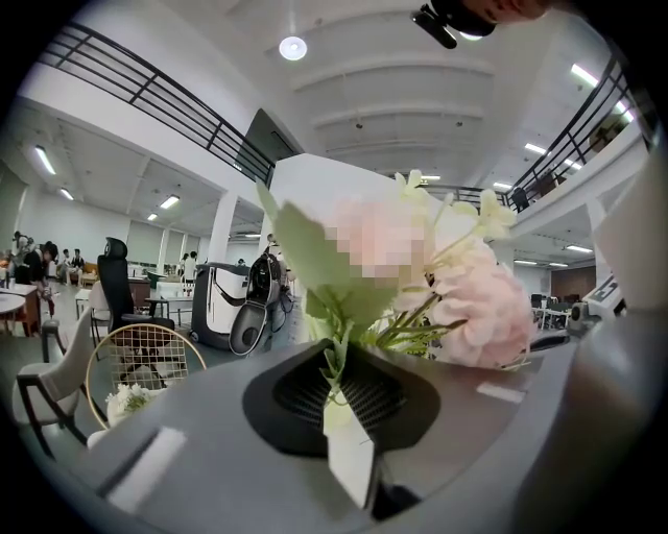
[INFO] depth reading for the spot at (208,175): 1.97 m
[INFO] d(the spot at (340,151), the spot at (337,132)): 0.99 m
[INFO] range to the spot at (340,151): 6.07 m
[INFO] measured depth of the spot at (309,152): 4.88 m
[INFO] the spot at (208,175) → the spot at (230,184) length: 0.46 m
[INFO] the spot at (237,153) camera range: 2.60 m
